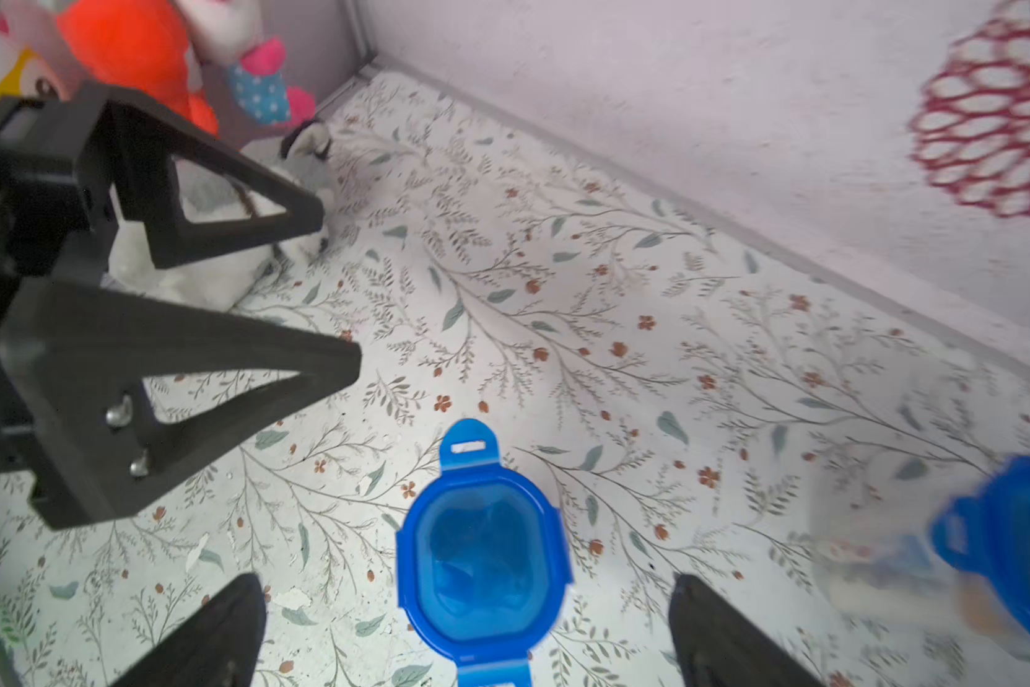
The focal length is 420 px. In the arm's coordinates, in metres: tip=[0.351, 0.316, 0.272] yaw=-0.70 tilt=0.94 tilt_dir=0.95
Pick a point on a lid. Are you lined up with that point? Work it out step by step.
Lid: at (483, 548)
Going straight down, the gripper lands at: (497, 595)
Error right in the image ≈ -0.007 m
Error up in the image ≈ 0.020 m
Image right, in the arm's axes = (cos(yaw), sin(yaw)) = (cos(-0.70), sin(-0.70)) = (0.765, -0.644)
Image up, in the arm's axes = (-sin(yaw), cos(yaw)) = (0.644, 0.765)
Move = error right * image right + error up * image up = -0.007 * (0.765, -0.644) + 0.020 * (0.644, 0.765) = (0.008, 0.020) m
Goal = tip + move = (0.351, 0.316) + (0.008, 0.020) = (0.359, 0.336) m
Length of the move = sqrt(0.008^2 + 0.020^2) = 0.022 m
Lined up (within 0.02 m)? 0.022 >= 0.02, so no
